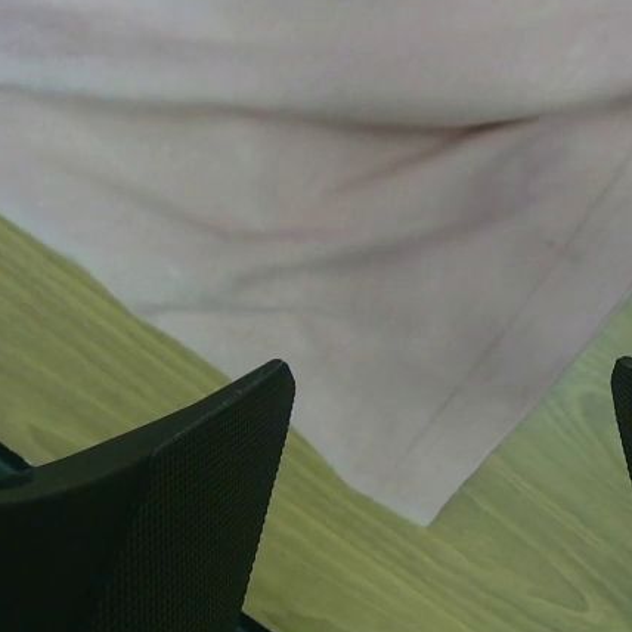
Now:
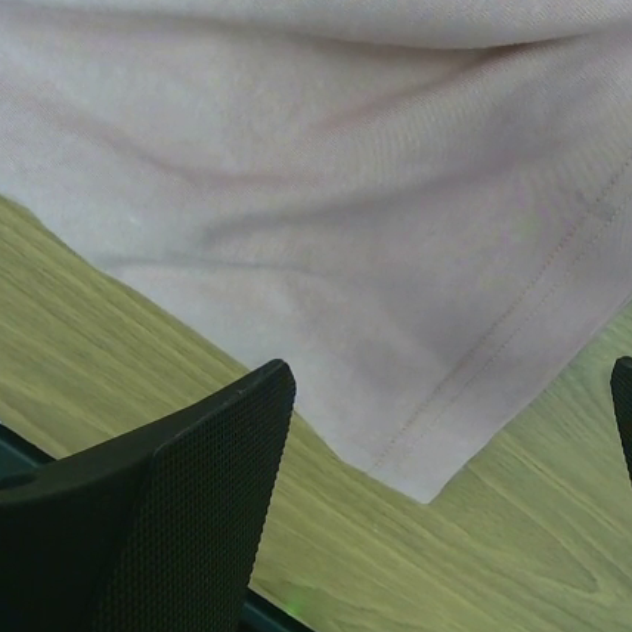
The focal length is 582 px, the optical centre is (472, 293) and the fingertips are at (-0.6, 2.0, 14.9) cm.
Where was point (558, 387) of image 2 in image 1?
[541, 412]
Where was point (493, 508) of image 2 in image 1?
[487, 530]
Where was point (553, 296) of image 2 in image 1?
[532, 329]
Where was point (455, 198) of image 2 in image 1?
[447, 248]
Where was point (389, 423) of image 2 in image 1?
[391, 450]
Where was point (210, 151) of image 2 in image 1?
[240, 213]
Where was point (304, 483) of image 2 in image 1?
[312, 512]
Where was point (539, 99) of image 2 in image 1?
[513, 166]
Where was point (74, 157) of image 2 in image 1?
[124, 220]
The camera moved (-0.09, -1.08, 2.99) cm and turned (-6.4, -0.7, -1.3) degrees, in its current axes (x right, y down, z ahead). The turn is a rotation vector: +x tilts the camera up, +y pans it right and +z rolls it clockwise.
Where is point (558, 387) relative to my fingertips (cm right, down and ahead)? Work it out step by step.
Same point in image 1: (541, 412)
Lens distortion: small
Without the rotation = (541, 412) rotated by (6.4, 0.7, 1.3) degrees = (545, 347)
Disparity in y = 347 - 387 = -40 px
Pixels from centre = 347 - 293 = 54 px
Depth = (focal length * move down - pixels from centre * move ahead) / disparity = (582 * (-1.08) - 54 * 2.99) / (-40) = (-628.56 - 161.46) / (-40) = -790.02 / (-40) = 19.8 cm
Right of the camera = (x - centre x) * depth / focal length = (558 - 472) * 19.8 / 582 = 2.9 cm
Down from the camera = (y - centre y) * depth / focal length = (387 - 293) * 19.8 / 582 = 3.2 cm
From the fingertips = (right, down, depth) - fingertips = (2.9, 3.2, 19.8) - (-0.6, 2.0, 14.9) = (3.5, 1.2, 4.9) cm
Is that point where the fingertips would close? no
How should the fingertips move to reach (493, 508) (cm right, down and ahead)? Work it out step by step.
Same point in image 1: (487, 530)
Lens distortion: small
Without the rotation = (487, 530) rotated by (6.4, 0.7, 1.3) degrees = (489, 458)
Disparity in y = 458 - 508 = -50 px
Pixels from centre = 458 - 293 = 165 px
Depth = (focal length * move down - pixels from centre * move ahead) / disparity = (582 * (-1.08) - 165 * 2.99) / (-50) = (-628.56 - 493.35) / (-50) = -1121.91 / (-50) = 22.4 cm
Right of the camera = (x - centre x) * depth / focal length = (493 - 472) * 22.4 / 582 = 0.8 cm
Down from the camera = (y - centre y) * depth / focal length = (508 - 293) * 22.4 / 582 = 8.3 cm
From the fingertips = (right, down, depth) - fingertips = (0.8, 8.3, 22.4) - (-0.6, 2.0, 14.9) = (1.4, 6.3, 7.5) cm
Is that point where the fingertips would close? no
